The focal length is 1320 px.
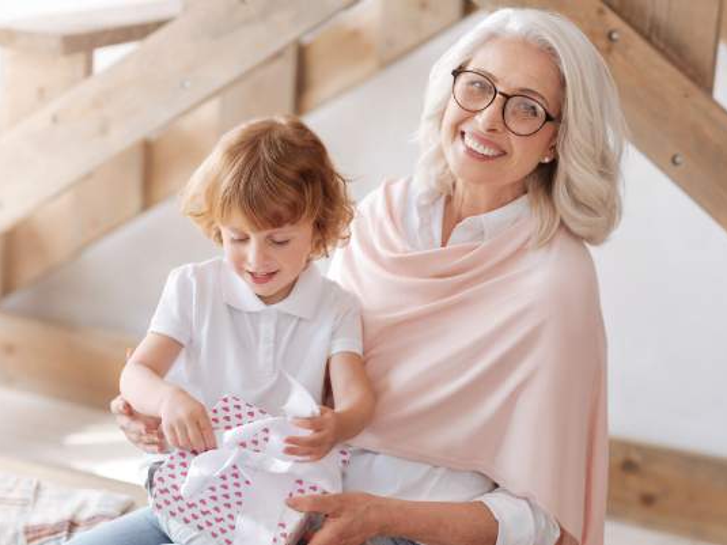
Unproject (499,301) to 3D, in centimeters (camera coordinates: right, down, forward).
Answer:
(22, 5, 211)

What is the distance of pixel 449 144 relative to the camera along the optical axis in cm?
216

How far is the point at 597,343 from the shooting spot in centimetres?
207

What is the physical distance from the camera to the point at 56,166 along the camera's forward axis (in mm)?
3474

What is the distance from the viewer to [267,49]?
3128mm

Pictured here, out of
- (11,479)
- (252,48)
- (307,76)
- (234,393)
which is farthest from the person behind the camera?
(307,76)

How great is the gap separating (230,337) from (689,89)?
122cm

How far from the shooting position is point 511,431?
6.86 ft

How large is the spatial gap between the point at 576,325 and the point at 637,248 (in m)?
1.57

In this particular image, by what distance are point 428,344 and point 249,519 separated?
0.44m

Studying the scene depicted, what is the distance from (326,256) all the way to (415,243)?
0.21m

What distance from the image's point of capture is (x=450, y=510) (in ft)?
6.52

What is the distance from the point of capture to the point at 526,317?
6.78ft

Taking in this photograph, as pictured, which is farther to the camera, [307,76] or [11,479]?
[307,76]

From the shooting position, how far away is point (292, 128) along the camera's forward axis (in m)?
2.00

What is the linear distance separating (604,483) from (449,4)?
5.82ft

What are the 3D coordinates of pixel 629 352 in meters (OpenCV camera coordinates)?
(0.73, 0.22, 3.63)

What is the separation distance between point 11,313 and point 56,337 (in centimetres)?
30

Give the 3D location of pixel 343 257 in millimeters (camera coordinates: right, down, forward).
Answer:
(-36, -27, 2349)

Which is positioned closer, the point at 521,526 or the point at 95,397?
the point at 521,526

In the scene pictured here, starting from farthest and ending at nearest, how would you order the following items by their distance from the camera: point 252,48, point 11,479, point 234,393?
point 252,48, point 11,479, point 234,393

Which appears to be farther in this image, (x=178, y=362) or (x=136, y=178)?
(x=136, y=178)

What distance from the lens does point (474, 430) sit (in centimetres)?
210
